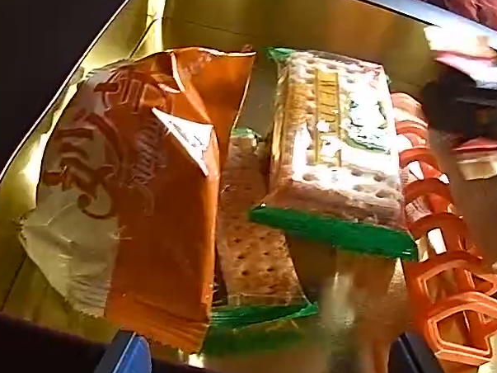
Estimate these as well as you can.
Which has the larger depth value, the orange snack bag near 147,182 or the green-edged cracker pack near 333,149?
green-edged cracker pack
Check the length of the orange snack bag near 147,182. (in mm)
92
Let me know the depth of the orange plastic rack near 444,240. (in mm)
195
